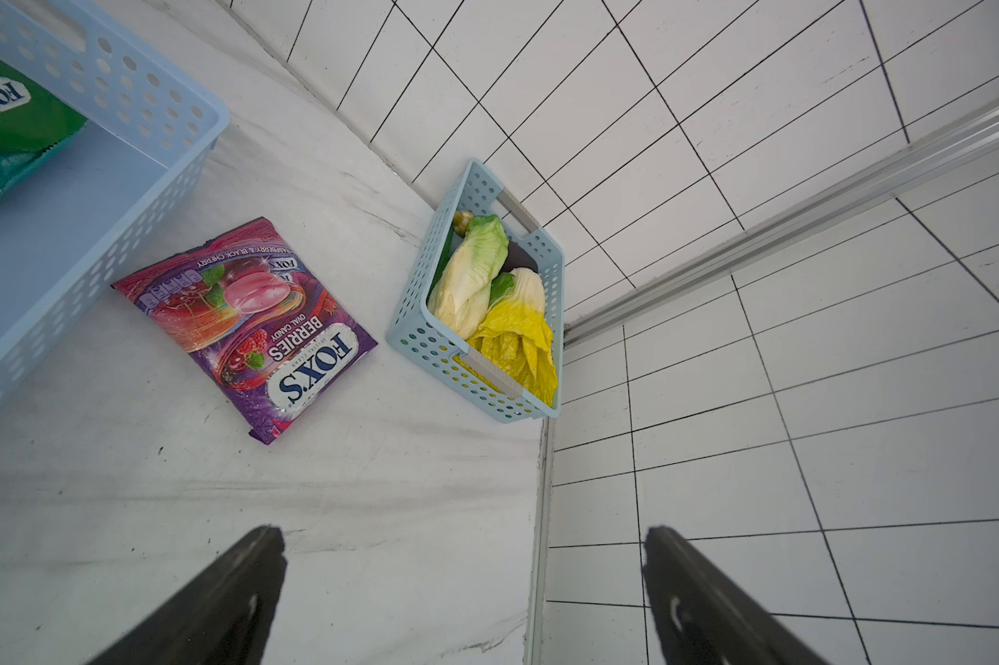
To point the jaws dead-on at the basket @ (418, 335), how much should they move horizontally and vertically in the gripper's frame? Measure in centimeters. Shift 4.9 centimeters to the left and 8.3 centimeters down.
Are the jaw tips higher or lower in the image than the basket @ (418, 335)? The jaw tips are lower in the image.
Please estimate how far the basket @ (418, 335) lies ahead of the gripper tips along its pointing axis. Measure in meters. Estimated 0.276 meters.
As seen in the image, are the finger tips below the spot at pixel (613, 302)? Yes.
